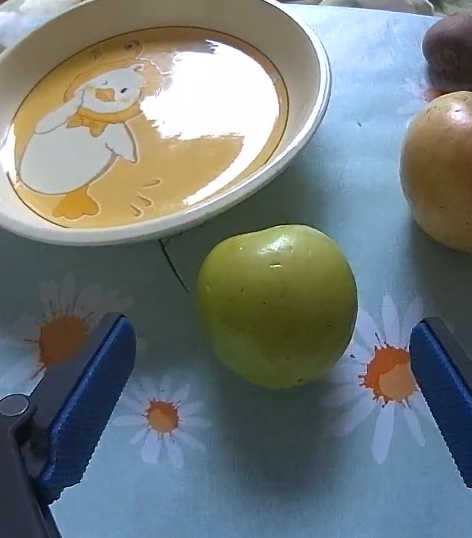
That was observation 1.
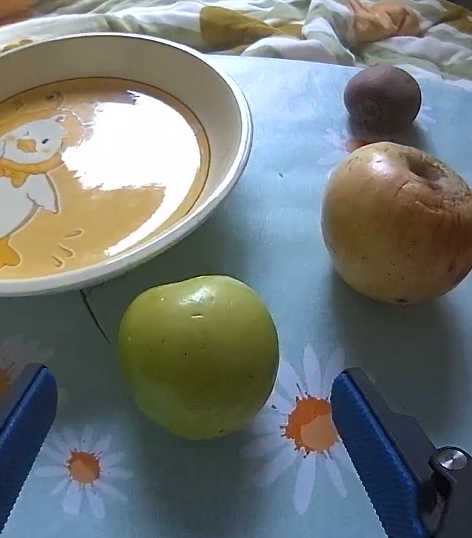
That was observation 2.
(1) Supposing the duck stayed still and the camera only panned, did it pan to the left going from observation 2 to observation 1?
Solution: Yes.
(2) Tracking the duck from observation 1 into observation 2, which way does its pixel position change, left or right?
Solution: Left.
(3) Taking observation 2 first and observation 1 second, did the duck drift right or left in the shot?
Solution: Right.
